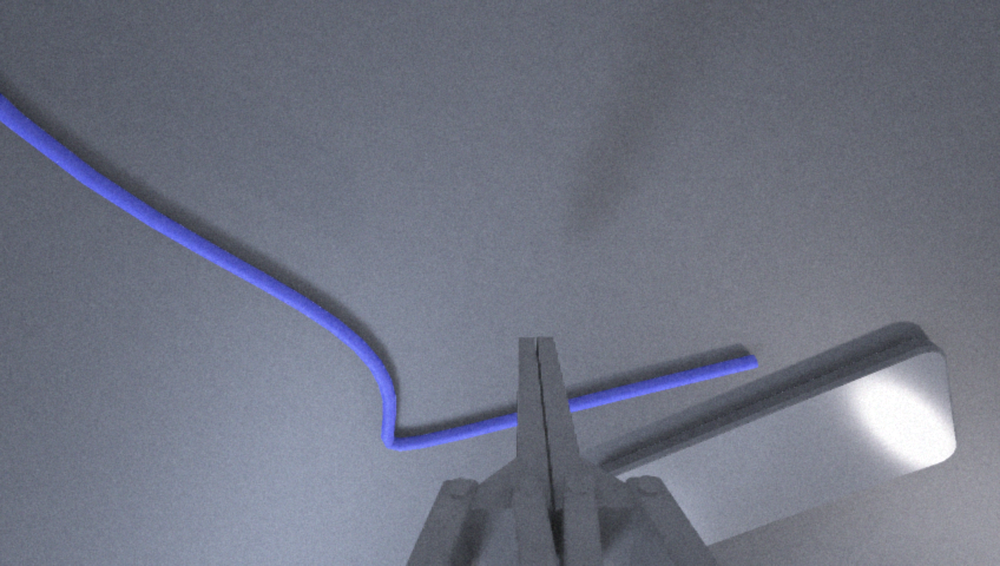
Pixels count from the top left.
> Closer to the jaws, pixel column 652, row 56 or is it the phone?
pixel column 652, row 56
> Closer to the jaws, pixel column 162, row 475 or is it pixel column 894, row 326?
pixel column 894, row 326
